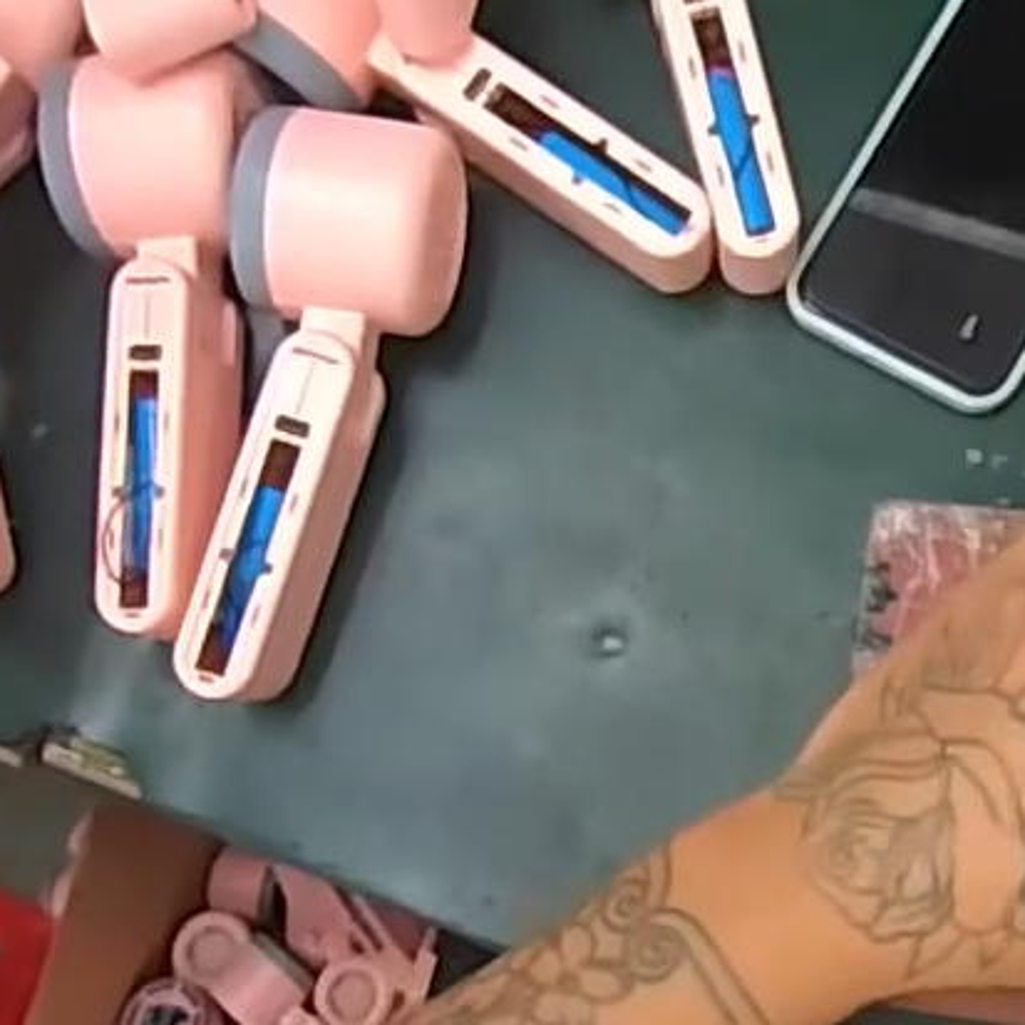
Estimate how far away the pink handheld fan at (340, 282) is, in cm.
41.3
